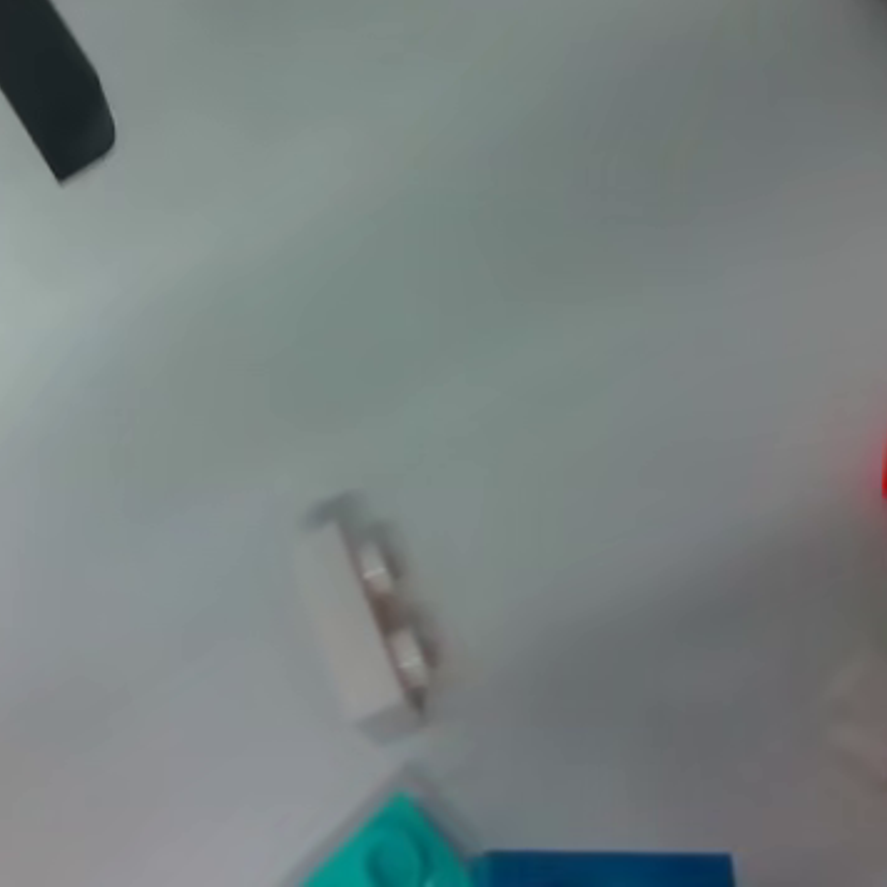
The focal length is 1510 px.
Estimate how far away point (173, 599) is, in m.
0.27
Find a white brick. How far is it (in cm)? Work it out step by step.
Location: (357, 626)
Opposite edges: (319, 506), (412, 729)
Apparent span = √((412 − 319)² + (729 − 506)²) = 242 px
Actual span ≈ 4.2 cm
Distance from the camera = focal length × actual span / apparent span = 1510 × 4.2 / 242 = 26.2 cm
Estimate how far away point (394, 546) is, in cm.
26.0
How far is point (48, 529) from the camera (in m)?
0.28
